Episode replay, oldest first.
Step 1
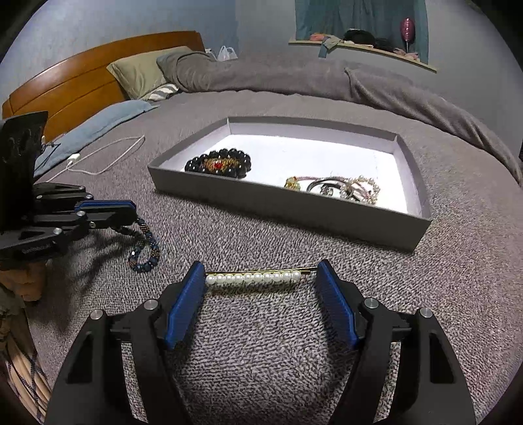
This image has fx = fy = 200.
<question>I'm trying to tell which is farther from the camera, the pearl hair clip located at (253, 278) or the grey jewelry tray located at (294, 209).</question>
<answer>The farther one is the grey jewelry tray.</answer>
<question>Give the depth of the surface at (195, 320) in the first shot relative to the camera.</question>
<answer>I'd say 10.8 cm.</answer>
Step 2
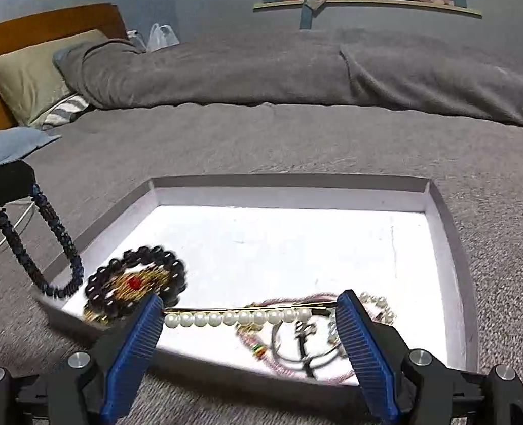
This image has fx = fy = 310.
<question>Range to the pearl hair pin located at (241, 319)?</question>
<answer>I'd say 11.3 cm.</answer>
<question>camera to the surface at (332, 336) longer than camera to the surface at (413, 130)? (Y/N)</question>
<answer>N.</answer>
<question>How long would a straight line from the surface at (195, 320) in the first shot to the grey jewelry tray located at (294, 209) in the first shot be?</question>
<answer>I get 10.9 cm.</answer>
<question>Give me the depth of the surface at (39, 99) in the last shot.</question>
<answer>It's roughly 94.2 cm from the lens.</answer>
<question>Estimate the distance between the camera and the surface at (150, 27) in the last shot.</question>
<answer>Around 187.0 cm.</answer>
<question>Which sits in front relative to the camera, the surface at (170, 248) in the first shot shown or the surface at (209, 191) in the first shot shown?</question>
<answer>That would be the surface at (170, 248) in the first shot shown.</answer>
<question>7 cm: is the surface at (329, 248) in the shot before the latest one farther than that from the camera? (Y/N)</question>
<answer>Y.</answer>
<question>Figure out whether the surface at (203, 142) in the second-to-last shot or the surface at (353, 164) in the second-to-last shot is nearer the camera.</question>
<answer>the surface at (353, 164) in the second-to-last shot</answer>
